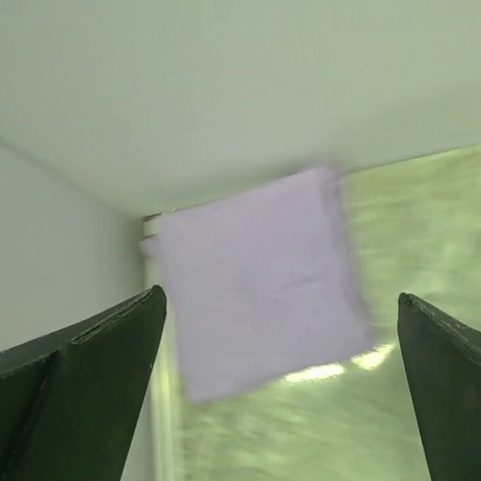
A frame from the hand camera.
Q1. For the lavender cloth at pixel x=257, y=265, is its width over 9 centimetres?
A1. yep

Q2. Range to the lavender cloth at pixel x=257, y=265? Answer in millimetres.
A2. 488 millimetres

